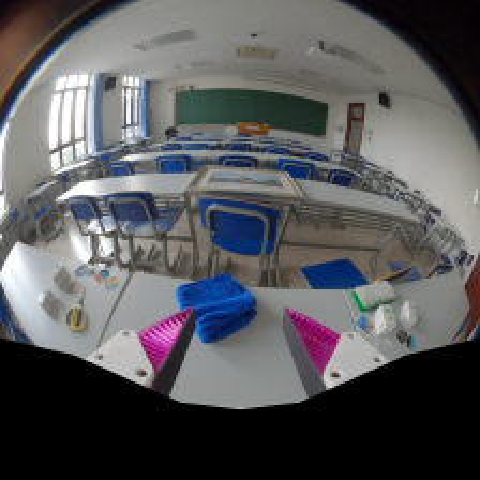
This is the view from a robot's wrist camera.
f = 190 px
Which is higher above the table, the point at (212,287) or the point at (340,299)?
The point at (212,287)
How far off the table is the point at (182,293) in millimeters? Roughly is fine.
About 35 millimeters
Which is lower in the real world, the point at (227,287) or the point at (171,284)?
The point at (171,284)
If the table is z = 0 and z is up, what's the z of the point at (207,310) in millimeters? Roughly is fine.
About 37 millimeters
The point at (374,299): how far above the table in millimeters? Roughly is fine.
About 34 millimeters
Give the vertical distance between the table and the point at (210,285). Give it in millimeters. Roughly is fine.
About 23 millimeters
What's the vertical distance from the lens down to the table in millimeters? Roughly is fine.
About 375 millimeters
